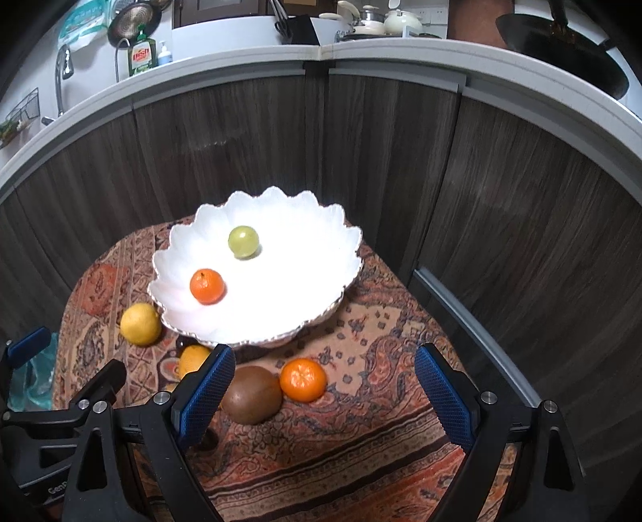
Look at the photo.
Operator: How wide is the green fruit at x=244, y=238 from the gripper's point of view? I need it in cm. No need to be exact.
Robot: About 4cm, judging by the image.
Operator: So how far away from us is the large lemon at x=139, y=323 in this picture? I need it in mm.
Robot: Estimated at 238mm.
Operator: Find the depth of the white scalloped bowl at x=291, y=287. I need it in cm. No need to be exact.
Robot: Looks like 33cm.
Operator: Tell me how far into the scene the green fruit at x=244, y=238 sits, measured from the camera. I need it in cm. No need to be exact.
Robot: That's 33cm.
